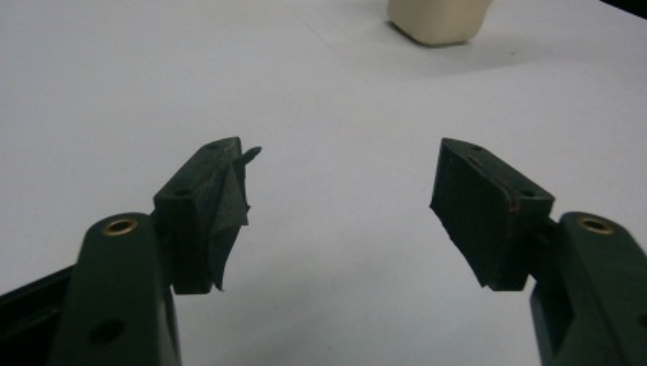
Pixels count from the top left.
Depth comparison between the surface at (334,156) and the surface at (266,334): which is farther?
The surface at (334,156).
Depth comparison between the surface at (121,195) and the surface at (388,160): which is farther?
The surface at (388,160).
Depth comparison between the surface at (93,64) and the surface at (176,192): which is farther?
The surface at (93,64).
What's the z-distance of the surface at (304,293) from the camera?
5.6 in.
In three-dimensional space, how far apart are the surface at (388,160) and the surface at (334,156)?
1.3 in.
how far away is the surface at (176,192) from the surface at (266,334)
3.1 in.
